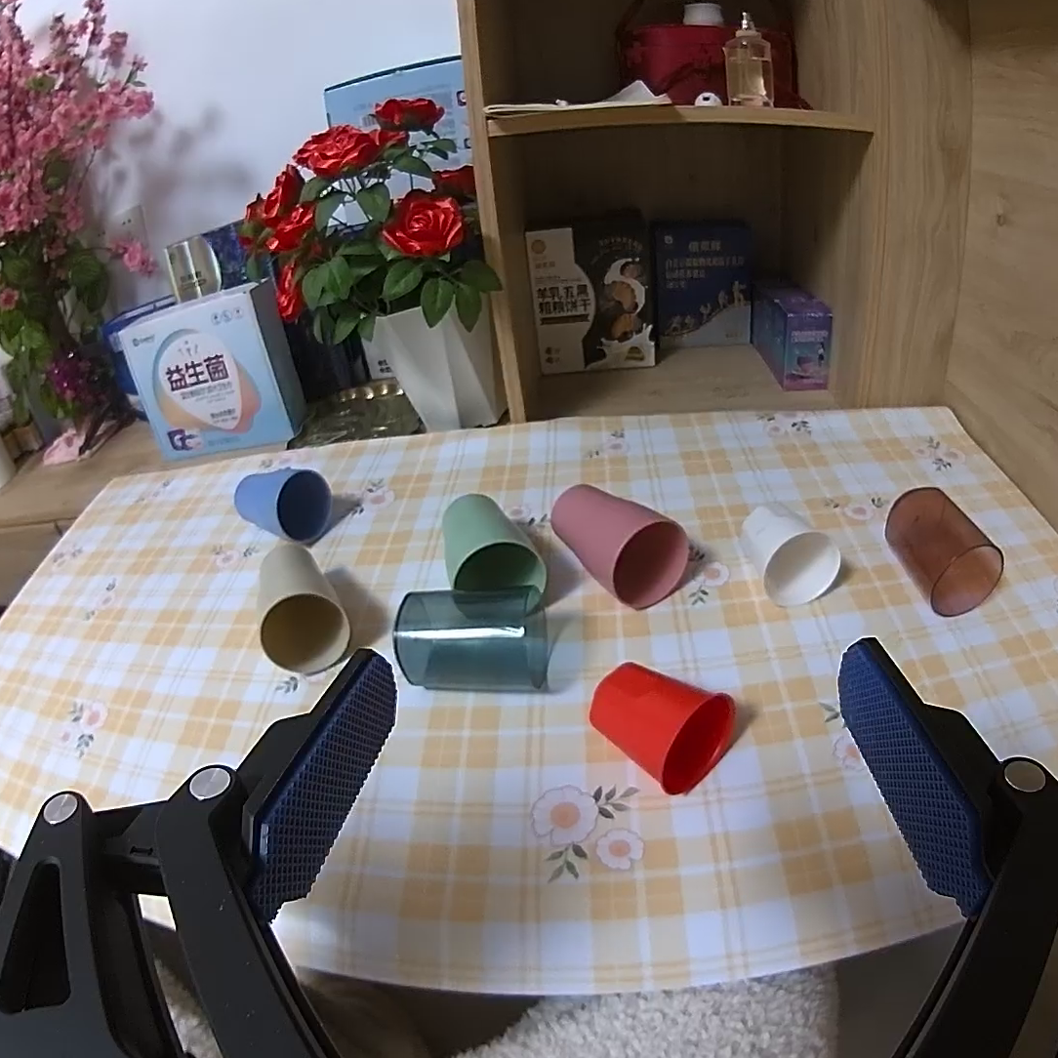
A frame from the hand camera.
To get the pink cup seen at 597,524 sliding toward the beige cup seen at 305,626, which side of it do I hit, left or right, camera view?
Answer:
right
If you guide a person sharing the camera's view toward the beige cup seen at 305,626 by clock directions, with 12 straight ahead, is it closer to 3 o'clock or 9 o'clock?
Answer:
9 o'clock
In a horizontally flipped copy of this image, which side of the green cup seen at 477,520 would the red cup seen at 672,727 be on, right or left?
Answer:
left
In a camera frame with z pointing forward, is the z-offset from the beige cup seen at 305,626 to the red cup seen at 672,727 positive or negative?
Answer:
negative
Viewed in portrait after an anticlockwise quarter-turn, does the brown cup seen at 950,559 lie toward the top or bottom?
Answer:
top
Were the wrist camera rolled upside down about its lens axis, would the white cup seen at 797,564 show up to the left or right of the green cup seen at 477,520?
Answer:
left
